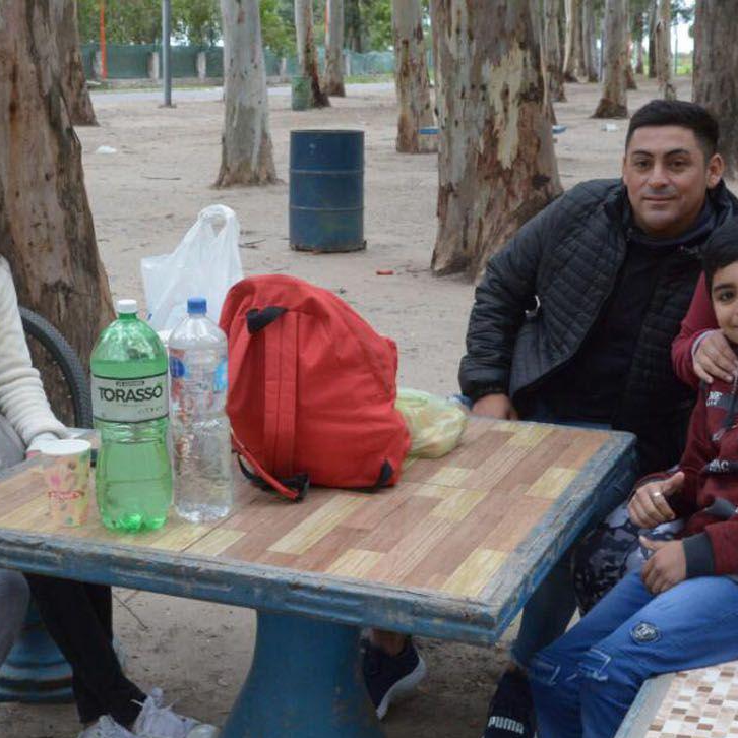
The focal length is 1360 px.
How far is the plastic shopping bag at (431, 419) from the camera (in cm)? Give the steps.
Opposite edges: (396, 407), (466, 408)
True size ≈ 15.9 cm
Size in the image = √((466 − 396)² + (408 − 407)²) = 70 px
Distance from the camera = focal length × true size / size in the image = 1360 × 15.9 / 70 = 308.9 cm
